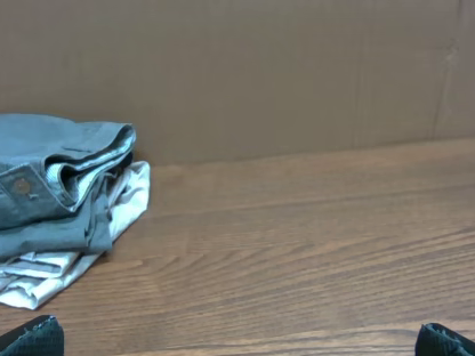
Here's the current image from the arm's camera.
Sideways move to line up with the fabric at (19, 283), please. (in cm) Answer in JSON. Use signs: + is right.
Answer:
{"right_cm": -21.2}
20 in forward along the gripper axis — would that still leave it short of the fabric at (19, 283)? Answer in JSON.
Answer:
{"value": false}
